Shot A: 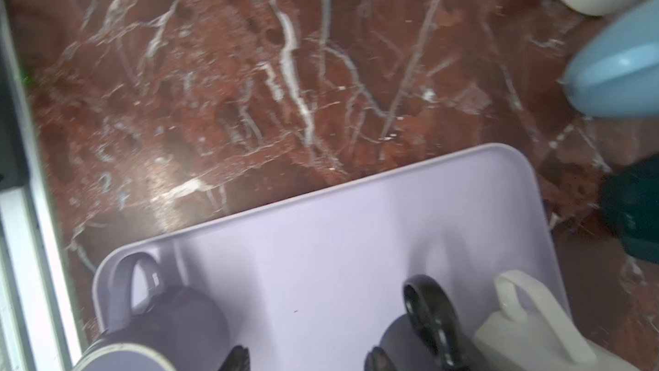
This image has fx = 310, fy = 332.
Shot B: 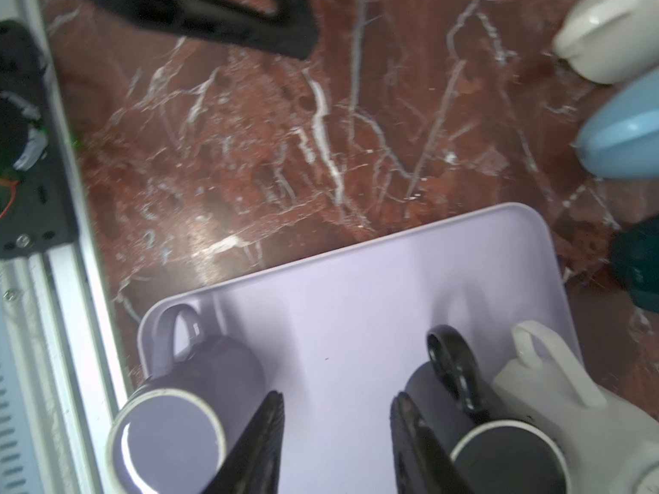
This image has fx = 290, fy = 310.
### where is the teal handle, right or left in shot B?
Right

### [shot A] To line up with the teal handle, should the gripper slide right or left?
Right

